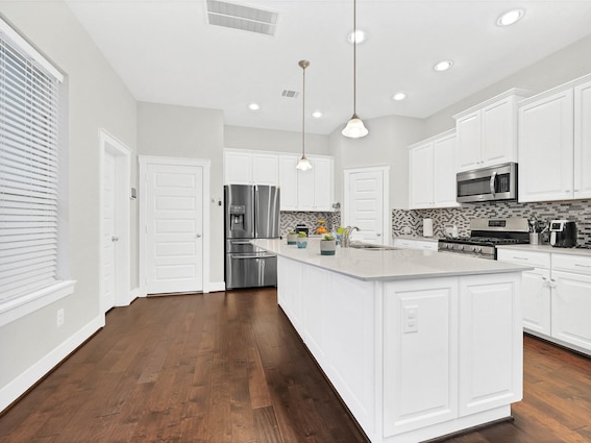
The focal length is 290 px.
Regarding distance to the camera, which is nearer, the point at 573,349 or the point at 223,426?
the point at 223,426

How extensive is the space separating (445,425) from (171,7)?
3559 mm

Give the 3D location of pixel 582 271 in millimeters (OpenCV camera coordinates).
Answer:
(2356, 411, 2329)

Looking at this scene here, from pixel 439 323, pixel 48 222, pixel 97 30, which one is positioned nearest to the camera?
pixel 439 323

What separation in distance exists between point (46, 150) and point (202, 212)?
8.16 feet

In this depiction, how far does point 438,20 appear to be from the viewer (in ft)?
8.51

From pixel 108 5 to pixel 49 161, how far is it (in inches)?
55.1

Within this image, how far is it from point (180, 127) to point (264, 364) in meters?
3.83

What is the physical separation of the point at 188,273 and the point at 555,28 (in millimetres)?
5331

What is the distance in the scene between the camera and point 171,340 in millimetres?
2857

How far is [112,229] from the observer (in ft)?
12.6

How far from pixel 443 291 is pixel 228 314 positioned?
9.15 ft

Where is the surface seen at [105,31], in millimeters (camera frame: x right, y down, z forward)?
(-1821, -1825, 2874)

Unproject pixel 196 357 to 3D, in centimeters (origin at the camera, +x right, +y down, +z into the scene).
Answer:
(-83, 114, 248)

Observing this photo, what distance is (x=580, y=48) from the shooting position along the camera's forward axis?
2.81 m

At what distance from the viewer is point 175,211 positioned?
15.3ft

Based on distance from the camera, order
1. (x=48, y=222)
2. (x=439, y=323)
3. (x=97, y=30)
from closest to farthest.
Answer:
(x=439, y=323), (x=48, y=222), (x=97, y=30)

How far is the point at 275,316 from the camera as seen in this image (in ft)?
11.5

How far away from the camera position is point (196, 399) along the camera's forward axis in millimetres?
1887

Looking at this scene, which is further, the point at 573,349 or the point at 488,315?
the point at 573,349

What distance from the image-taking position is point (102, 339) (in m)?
2.90

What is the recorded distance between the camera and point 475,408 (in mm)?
1522

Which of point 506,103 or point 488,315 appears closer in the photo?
point 488,315
